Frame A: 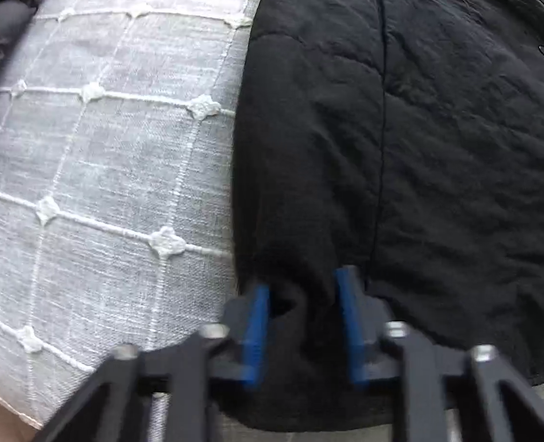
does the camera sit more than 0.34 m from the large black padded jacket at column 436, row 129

no

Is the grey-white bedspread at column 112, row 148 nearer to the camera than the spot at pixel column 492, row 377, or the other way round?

spot at pixel column 492, row 377

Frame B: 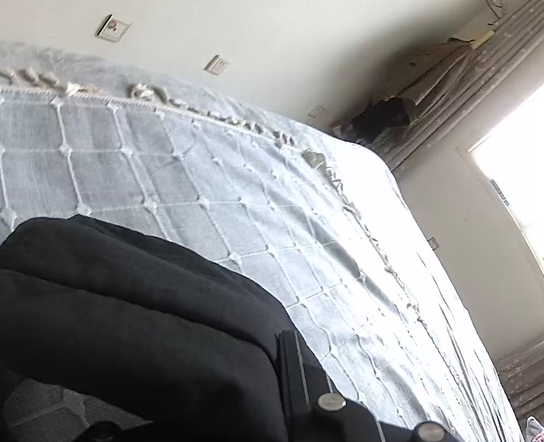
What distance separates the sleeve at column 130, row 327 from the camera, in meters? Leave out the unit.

0.074

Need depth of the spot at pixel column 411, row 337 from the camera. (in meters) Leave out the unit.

0.559

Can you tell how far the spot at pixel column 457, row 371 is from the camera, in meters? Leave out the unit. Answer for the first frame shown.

0.061

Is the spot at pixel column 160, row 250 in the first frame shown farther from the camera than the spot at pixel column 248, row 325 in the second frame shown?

yes

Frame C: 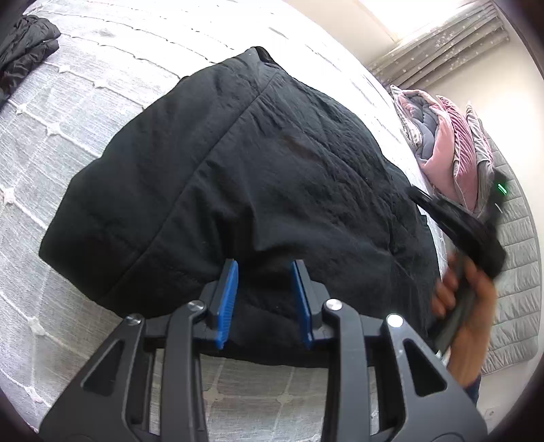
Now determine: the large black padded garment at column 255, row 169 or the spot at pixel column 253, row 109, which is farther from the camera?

spot at pixel column 253, row 109

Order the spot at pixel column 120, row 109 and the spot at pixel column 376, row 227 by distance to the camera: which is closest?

spot at pixel column 120, row 109

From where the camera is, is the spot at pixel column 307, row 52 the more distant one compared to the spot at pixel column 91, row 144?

yes

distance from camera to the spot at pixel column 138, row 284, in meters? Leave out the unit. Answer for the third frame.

0.081

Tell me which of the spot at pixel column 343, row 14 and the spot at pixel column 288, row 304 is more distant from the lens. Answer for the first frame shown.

spot at pixel column 343, row 14

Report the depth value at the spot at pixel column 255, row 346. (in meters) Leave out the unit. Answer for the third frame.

0.104

